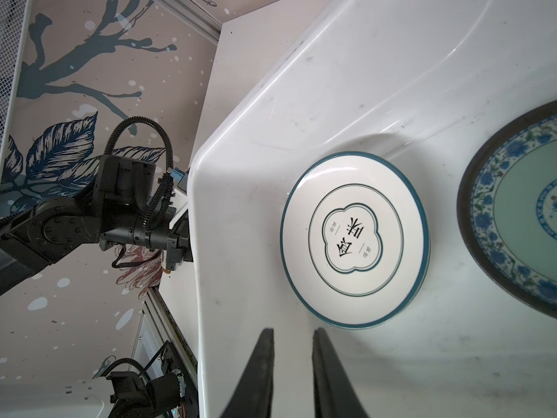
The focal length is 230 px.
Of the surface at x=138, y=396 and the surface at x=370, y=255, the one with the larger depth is the surface at x=138, y=396.
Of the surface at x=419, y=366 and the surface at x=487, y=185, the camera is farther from the surface at x=419, y=366.
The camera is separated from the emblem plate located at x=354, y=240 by 10.2 inches.
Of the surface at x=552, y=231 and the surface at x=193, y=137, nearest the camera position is the surface at x=552, y=231.
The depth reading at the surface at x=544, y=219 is 6.6 inches.
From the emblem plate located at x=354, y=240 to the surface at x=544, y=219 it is 6.0 inches.
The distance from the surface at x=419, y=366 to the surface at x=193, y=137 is 28.0 inches.
